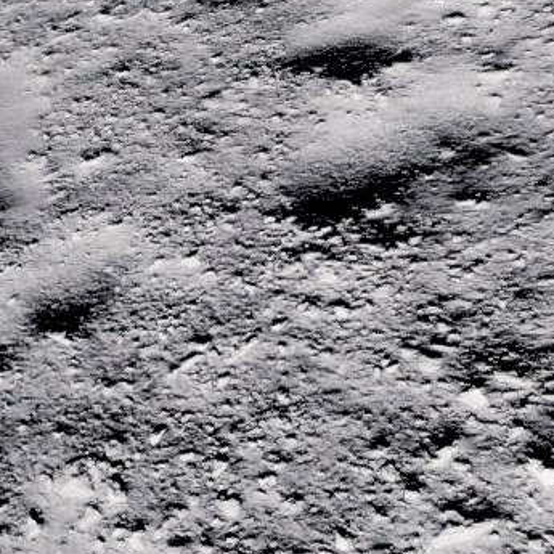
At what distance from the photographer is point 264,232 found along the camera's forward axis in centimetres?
239

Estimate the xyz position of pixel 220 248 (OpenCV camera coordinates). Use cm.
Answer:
(-27, -11, 236)

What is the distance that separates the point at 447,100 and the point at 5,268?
2286 millimetres

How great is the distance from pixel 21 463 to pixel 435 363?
1.57 meters

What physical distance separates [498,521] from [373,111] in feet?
6.55

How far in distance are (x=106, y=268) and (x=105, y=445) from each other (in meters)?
0.91

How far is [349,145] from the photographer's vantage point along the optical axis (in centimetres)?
267

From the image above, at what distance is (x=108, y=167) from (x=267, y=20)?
4.75 ft

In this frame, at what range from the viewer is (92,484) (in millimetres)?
1683

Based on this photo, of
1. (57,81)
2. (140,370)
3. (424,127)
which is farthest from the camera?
(57,81)

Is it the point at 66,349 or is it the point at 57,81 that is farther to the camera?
the point at 57,81

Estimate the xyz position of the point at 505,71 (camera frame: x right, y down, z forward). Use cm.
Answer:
(103, -92, 280)

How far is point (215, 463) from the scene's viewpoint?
168 centimetres

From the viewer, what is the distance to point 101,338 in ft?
6.96

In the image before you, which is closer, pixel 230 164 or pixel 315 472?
pixel 315 472

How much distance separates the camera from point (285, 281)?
219 cm

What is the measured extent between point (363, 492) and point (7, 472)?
132 cm

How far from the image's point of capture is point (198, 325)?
6.90 feet

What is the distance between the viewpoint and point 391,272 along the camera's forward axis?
2137mm

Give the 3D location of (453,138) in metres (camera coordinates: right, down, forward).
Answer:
(0.76, -0.58, 2.57)

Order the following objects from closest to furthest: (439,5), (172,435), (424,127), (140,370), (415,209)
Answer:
(172,435)
(140,370)
(415,209)
(424,127)
(439,5)

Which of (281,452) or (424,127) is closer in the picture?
(281,452)

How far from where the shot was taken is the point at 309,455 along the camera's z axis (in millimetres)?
1661
